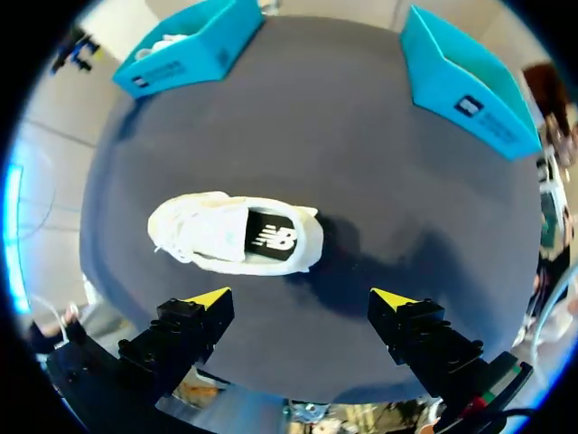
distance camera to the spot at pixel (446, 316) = 26.0 cm.
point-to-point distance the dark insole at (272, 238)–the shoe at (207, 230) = 8.5 cm.
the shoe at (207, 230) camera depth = 19.3 cm.
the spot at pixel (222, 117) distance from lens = 30.2 cm.
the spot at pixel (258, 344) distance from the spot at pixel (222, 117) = 42.2 cm.
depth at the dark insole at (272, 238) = 24.4 cm.
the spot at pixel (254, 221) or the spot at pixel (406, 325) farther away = The spot at pixel (254, 221).
